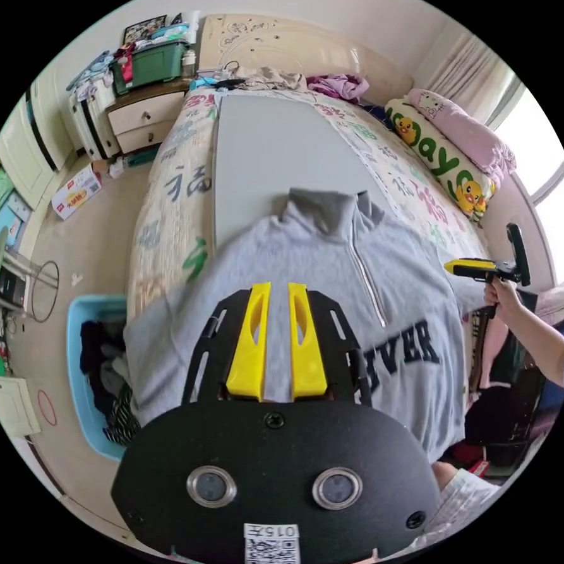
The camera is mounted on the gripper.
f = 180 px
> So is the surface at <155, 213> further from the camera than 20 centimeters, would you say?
Yes
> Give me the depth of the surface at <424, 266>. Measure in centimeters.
42.7 centimeters
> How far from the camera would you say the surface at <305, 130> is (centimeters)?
55.6 centimeters
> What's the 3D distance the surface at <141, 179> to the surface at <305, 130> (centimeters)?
113.4 centimeters
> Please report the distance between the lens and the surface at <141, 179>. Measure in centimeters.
88.1 centimeters
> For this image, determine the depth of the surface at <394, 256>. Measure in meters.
0.417 meters
